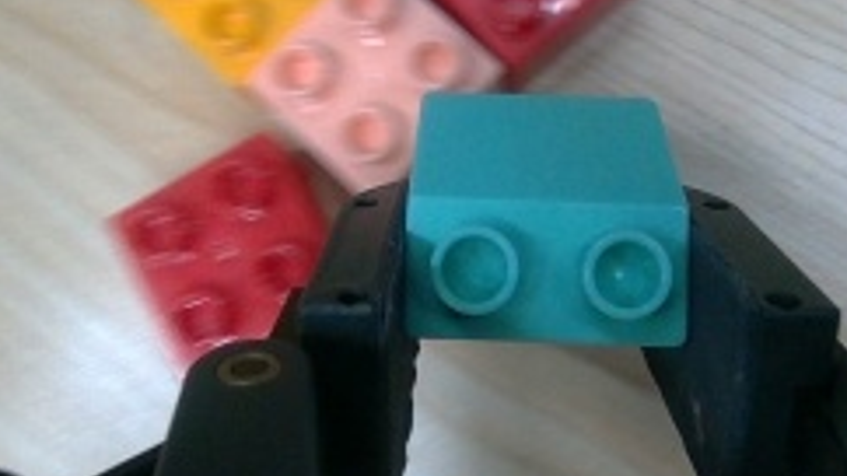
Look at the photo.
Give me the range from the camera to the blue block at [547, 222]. Around 8.8 centimetres.
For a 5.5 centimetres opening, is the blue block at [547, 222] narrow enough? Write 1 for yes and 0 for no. 1
